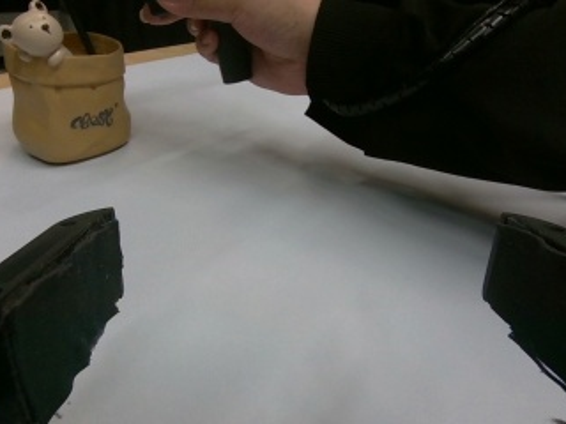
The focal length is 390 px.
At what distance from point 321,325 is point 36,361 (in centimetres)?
15.8

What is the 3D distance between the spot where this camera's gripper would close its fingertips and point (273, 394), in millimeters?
90

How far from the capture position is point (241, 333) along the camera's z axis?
0.19m

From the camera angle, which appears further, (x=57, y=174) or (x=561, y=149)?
(x=57, y=174)

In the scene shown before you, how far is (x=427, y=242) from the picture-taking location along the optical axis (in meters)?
0.28

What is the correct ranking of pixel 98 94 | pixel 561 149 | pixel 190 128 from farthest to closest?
pixel 190 128
pixel 98 94
pixel 561 149

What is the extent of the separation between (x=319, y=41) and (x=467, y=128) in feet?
0.35

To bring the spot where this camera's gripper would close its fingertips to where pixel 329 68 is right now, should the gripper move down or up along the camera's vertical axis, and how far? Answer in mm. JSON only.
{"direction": "up", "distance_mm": 101}

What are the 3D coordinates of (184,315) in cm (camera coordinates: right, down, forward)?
(-5.0, 5.2, 19.2)

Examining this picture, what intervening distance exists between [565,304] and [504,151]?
19.4 cm

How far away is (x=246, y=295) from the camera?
8.23 inches

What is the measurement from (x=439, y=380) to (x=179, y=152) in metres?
0.25

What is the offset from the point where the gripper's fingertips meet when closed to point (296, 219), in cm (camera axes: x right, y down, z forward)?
(0.4, -0.2, 15.9)

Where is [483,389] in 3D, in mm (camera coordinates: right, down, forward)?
(97, 86, 189)

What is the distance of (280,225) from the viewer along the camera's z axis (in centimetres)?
26.5

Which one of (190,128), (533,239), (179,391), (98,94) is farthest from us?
(190,128)

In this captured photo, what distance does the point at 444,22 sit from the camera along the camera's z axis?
0.23 metres

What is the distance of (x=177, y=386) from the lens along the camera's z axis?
163mm

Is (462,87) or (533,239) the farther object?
(462,87)

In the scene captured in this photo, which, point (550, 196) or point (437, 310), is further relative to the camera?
point (550, 196)

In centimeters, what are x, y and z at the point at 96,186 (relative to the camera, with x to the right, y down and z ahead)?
(-13.2, -1.8, 26.6)

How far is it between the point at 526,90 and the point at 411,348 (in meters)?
0.16

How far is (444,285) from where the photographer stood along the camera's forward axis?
0.801ft

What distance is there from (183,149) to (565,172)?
0.891 feet

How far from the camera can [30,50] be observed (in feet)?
0.74

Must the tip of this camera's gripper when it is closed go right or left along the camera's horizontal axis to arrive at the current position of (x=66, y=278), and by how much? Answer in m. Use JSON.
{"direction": "left", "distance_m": 0.044}

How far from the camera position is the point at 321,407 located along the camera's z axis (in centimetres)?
16.7
